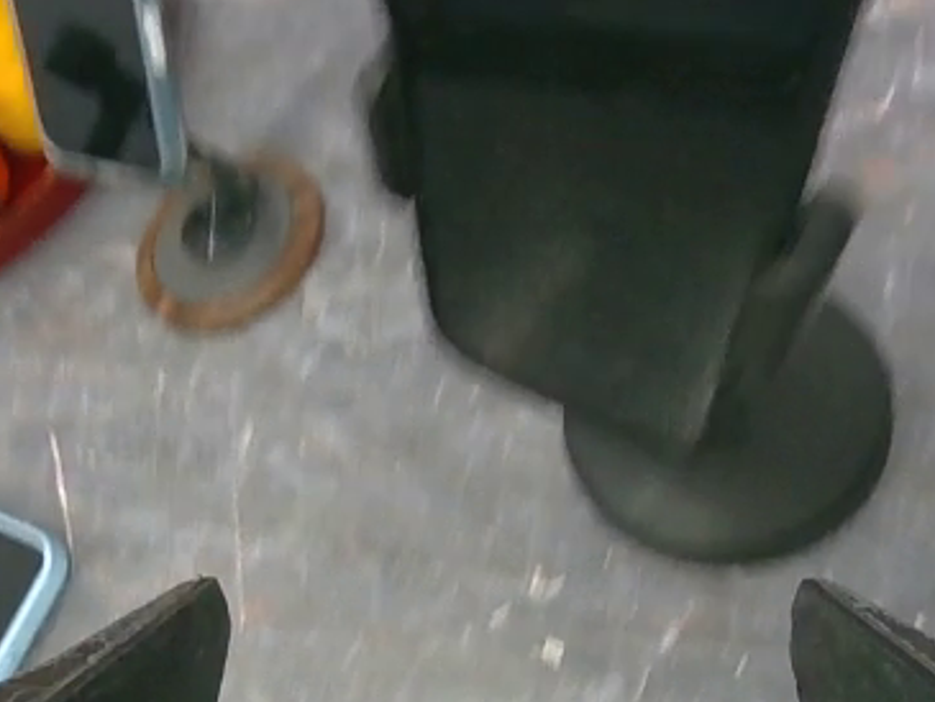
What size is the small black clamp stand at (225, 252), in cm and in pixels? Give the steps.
Physical span: about 9.0 cm
Opposite edges: (185, 325), (279, 157)
Span in pixels = sqrt((279 - 185)^2 + (325 - 157)^2) = 193 px
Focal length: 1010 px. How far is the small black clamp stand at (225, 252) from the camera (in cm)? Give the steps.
Depth = focal length * physical span / span in pixels = 1010 * 9.0 / 193 = 47.1 cm
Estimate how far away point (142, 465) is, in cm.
42.2
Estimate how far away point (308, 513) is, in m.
0.388
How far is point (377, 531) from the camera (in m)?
0.376
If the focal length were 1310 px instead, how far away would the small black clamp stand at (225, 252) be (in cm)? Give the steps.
Depth = focal length * physical span / span in pixels = 1310 * 9.0 / 193 = 61.1 cm
